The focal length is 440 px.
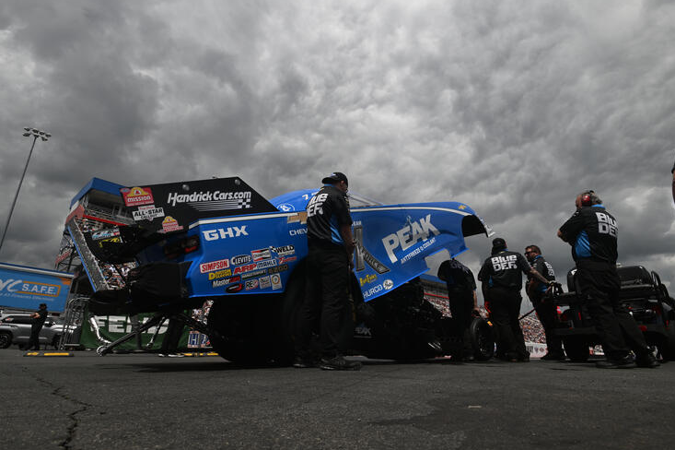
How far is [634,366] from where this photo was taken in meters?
4.24

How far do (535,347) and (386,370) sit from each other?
8.99 metres

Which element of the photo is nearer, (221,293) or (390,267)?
(221,293)

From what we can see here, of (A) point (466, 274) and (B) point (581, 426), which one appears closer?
(B) point (581, 426)

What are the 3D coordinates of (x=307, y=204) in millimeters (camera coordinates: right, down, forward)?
(-300, -205, 4346)

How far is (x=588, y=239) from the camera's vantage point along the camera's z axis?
4.37 metres

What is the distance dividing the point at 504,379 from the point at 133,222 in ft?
10.0

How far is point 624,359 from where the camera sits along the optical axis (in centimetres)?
415

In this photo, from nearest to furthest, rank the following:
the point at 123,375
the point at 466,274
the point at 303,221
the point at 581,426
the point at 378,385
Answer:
the point at 581,426 < the point at 378,385 < the point at 123,375 < the point at 303,221 < the point at 466,274

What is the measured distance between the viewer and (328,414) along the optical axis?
1.70 metres

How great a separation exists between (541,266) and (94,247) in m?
6.42

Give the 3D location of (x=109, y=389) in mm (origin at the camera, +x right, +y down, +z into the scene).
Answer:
(-1208, 870, 2346)

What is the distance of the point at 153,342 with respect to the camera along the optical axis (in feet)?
12.2

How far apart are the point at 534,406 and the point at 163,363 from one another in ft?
14.0

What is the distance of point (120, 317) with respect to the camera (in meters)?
12.4

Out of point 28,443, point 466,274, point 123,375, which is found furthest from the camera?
point 466,274

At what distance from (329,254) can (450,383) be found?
1.51 m

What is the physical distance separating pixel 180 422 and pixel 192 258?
6.95 feet

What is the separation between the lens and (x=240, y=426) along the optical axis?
148 centimetres

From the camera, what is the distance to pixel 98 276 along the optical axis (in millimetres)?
5945

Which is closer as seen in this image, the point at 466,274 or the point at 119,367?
the point at 119,367

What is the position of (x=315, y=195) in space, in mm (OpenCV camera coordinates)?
(-201, -265, 4004)

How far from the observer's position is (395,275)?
4343 millimetres
